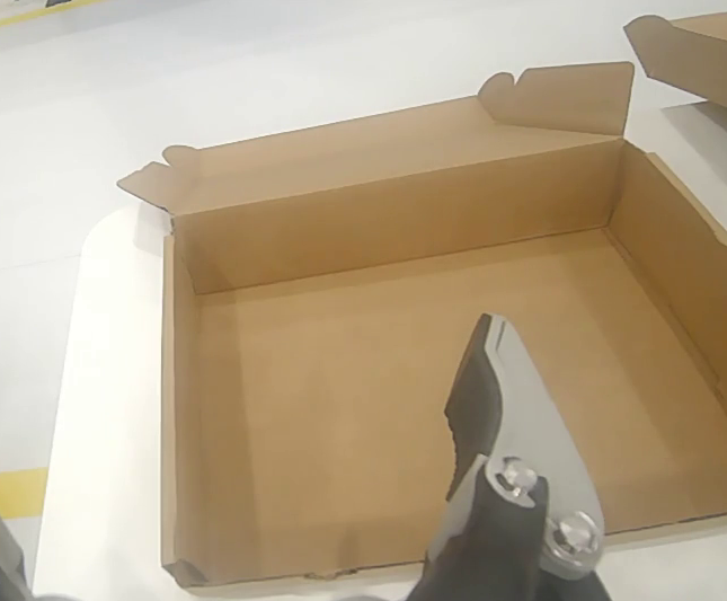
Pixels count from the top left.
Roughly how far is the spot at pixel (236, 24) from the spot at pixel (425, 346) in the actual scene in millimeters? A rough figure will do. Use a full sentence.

A string stretched from the spot at pixel (236, 24) to the spot at pixel (425, 346) would measure 2207 mm.

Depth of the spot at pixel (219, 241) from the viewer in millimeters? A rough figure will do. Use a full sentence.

The distance from the camera to the spot at pixel (219, 241) is 375 mm.

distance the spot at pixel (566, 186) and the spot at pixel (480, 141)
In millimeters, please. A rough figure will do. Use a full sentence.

The segment joining the spot at pixel (566, 186) and the spot at pixel (480, 141) has a length of 80 mm.

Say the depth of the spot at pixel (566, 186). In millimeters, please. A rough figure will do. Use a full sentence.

The camera is separated from the spot at pixel (566, 186) by 412 mm.

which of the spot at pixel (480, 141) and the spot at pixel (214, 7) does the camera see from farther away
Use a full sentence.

Measured from the camera, the farther of the spot at pixel (480, 141) and the spot at pixel (214, 7) is the spot at pixel (214, 7).

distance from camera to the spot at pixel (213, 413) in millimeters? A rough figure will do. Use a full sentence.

Relative to the camera, the spot at pixel (213, 413) sits at a depth of 335 mm.

